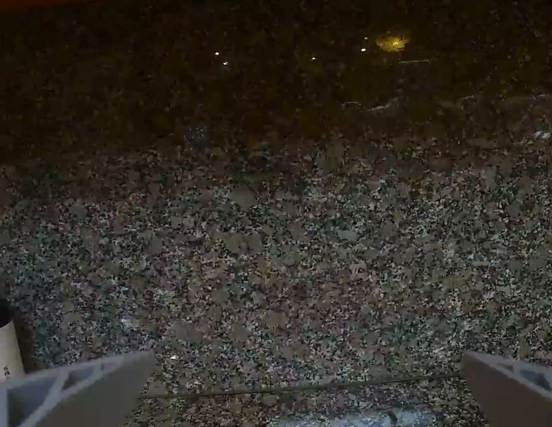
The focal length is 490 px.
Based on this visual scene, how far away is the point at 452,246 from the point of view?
53.3 centimetres

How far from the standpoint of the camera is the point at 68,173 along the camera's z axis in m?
0.524

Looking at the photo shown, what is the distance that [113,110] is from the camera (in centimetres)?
51.3

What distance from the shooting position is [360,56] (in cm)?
50.0

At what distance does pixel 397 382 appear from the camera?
562mm

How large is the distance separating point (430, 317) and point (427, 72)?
10.92 inches

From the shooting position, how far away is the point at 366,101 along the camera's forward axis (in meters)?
0.508

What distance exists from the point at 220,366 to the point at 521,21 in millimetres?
515

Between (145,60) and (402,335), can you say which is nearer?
(145,60)

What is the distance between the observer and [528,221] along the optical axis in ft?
1.730

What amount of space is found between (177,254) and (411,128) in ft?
0.957

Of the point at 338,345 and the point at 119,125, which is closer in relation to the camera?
the point at 119,125

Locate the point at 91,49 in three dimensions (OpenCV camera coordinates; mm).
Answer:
(-194, -173, 502)

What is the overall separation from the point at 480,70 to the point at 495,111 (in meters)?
0.048

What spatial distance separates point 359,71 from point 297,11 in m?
0.090

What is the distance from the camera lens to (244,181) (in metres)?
0.524

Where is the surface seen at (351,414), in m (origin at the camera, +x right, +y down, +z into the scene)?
(0.081, 0.220, 0.507)

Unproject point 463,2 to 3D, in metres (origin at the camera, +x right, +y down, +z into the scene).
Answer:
(0.197, -0.225, 0.489)

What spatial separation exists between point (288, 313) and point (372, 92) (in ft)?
0.862

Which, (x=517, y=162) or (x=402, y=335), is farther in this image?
(x=402, y=335)

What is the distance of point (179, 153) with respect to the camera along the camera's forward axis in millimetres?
520
